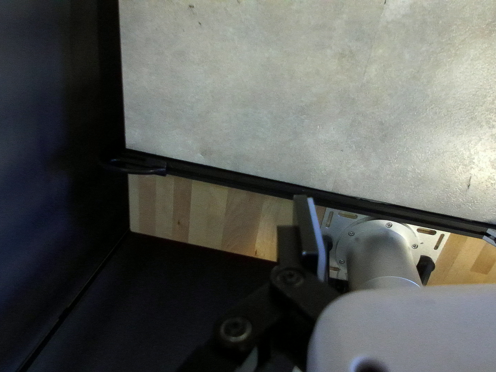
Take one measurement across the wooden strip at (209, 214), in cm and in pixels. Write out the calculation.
Real size ~ 5.6 cm
Opposite edges: (190, 212), (224, 217)
Size in the image = sqrt((224 - 190)**2 + (217 - 212)**2) = 34 px
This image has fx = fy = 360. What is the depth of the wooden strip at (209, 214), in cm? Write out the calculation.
Distance from the camera = focal length * real size / size in the image = 360 * 5.6 / 34 = 59.3 cm
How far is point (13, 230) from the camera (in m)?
0.550
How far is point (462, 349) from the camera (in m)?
0.067
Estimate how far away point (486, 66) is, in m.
0.416
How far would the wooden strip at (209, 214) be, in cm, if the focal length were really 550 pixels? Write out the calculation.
Distance from the camera = focal length * real size / size in the image = 550 * 5.6 / 34 = 90.6 cm
